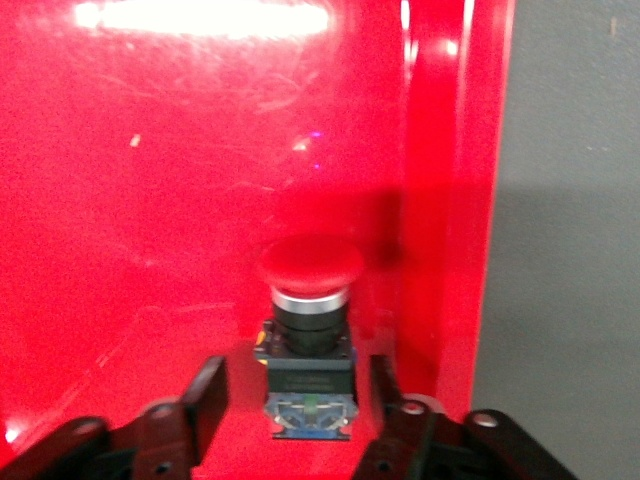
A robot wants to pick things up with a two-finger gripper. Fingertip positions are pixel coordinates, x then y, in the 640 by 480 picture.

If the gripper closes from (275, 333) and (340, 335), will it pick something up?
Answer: No

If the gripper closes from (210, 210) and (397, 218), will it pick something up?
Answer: No

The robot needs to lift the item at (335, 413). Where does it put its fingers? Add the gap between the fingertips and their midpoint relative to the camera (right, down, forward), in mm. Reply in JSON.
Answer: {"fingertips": [[235, 328], [380, 332]], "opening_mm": 62, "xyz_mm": [-6, 37, 165]}

